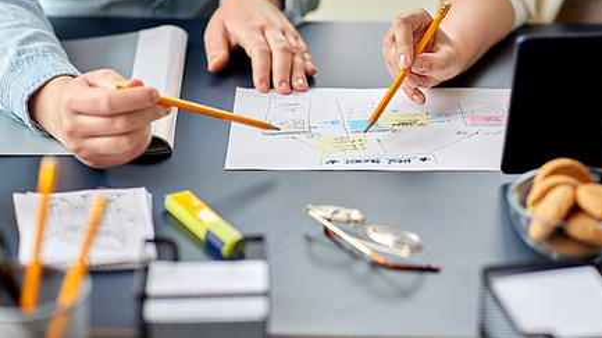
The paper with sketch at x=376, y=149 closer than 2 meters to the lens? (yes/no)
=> Yes.
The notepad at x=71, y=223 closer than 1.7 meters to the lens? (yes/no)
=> Yes.
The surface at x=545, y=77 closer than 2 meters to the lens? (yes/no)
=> Yes.
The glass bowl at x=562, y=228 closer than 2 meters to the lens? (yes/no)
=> Yes.
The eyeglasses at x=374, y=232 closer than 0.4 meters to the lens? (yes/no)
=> No.
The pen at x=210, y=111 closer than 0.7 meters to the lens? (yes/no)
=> No.
